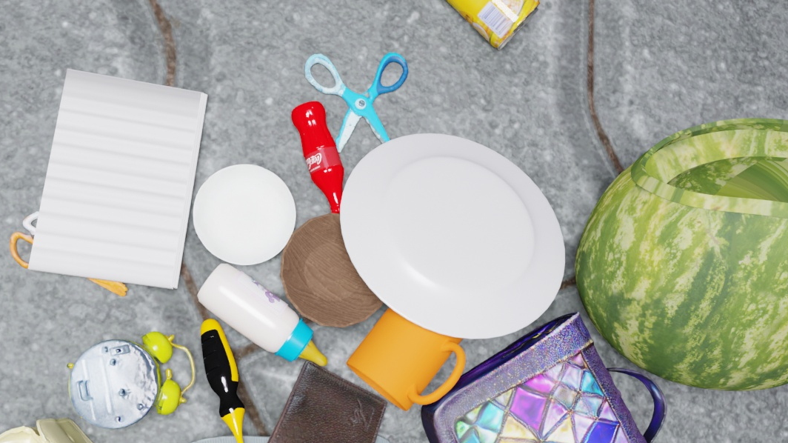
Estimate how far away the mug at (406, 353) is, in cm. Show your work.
Edges: (371, 329), (449, 390)
Real size parallel to the image plane ≈ 9.8 cm
Size in the image = √((449 − 371)² + (390 − 329)²) = 99 px
Focal length ≈ 680 px
Distance = focal length × real size / size in the image = 680 × 9.8 / 99 = 67.3 cm
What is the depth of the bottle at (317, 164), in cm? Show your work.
Edges: (303, 103), (339, 212)
Real size parallel to the image plane ≈ 12.0 cm
Size in the image = √((339 − 303)² + (212 − 103)²) = 115 px
Distance = focal length × real size / size in the image = 680 × 12.0 / 115 = 71.0 cm
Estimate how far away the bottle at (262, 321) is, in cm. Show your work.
Edges: (205, 280), (327, 364)
Real size parallel to the image plane ≈ 14.8 cm
Size in the image = √((327 − 205)² + (364 − 280)²) = 148 px
Distance = focal length × real size / size in the image = 680 × 14.8 / 148 = 68.0 cm
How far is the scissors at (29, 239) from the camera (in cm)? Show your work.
Edges: (27, 215), (124, 296)
Real size parallel to the image plane ≈ 12.6 cm
Size in the image = √((124 − 27)² + (296 − 215)²) = 126 px
Distance = focal length × real size / size in the image = 680 × 12.6 / 126 = 68.0 cm
